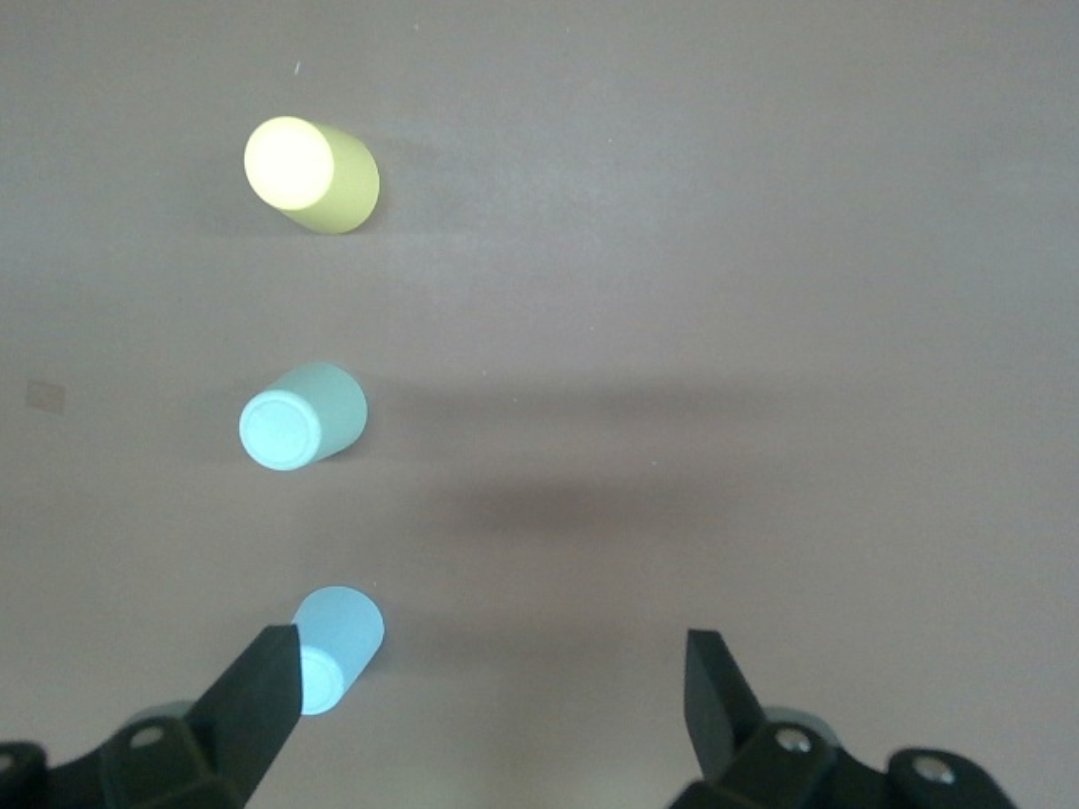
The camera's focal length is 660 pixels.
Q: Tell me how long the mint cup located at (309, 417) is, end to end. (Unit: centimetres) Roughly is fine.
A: 10
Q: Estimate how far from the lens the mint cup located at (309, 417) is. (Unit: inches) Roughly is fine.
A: 17
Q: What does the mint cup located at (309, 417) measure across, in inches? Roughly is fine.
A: 3
